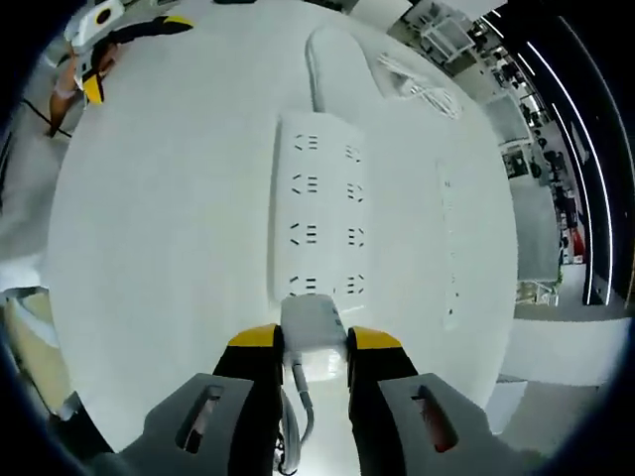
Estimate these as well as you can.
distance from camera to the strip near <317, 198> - 19.0 centimeters
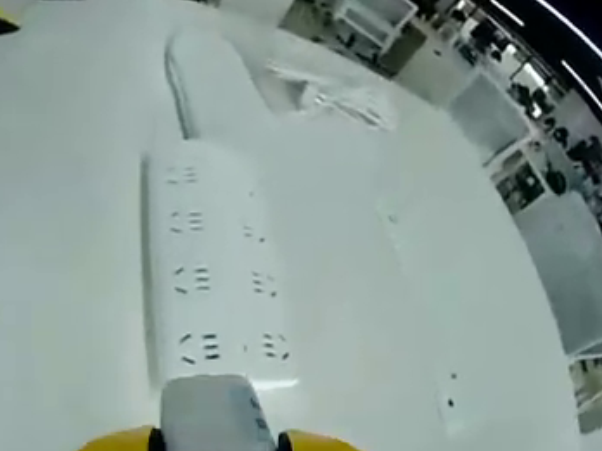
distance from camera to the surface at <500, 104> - 156.6 centimeters
